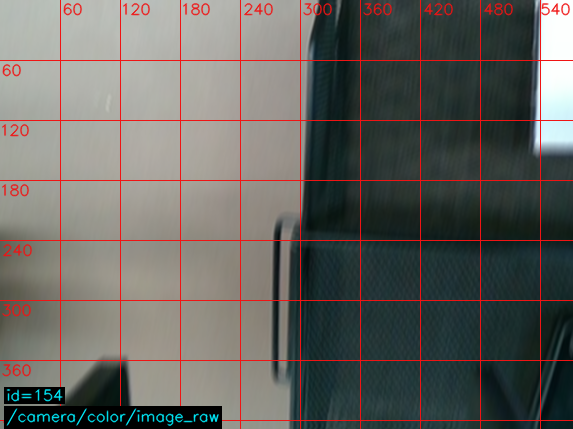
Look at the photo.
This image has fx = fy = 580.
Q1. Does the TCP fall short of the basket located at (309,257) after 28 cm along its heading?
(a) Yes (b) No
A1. (b)

